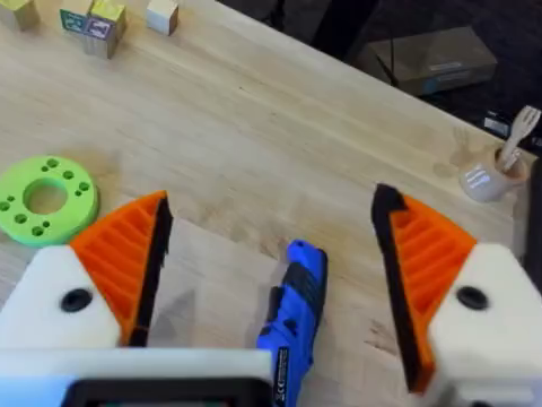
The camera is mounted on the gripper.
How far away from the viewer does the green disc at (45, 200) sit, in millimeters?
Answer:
392 mm
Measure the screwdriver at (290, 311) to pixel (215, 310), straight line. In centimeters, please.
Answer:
7 cm
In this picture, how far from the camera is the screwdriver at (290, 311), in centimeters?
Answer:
38 cm
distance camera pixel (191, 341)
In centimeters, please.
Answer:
38 cm
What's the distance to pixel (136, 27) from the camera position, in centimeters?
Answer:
51 cm
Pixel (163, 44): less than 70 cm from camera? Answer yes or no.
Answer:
Yes
